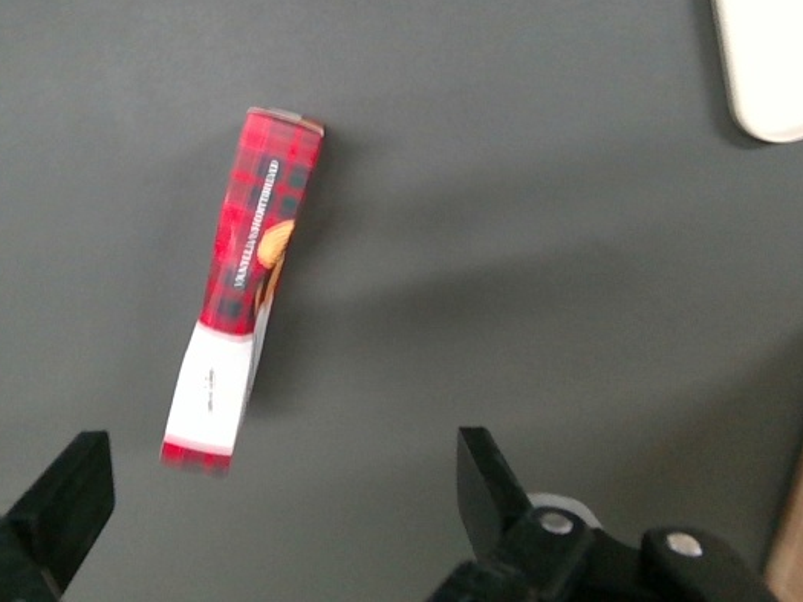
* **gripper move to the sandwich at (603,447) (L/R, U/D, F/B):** No sandwich in this image.
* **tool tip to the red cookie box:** 6.3 in.
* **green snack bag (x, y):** Not visible.
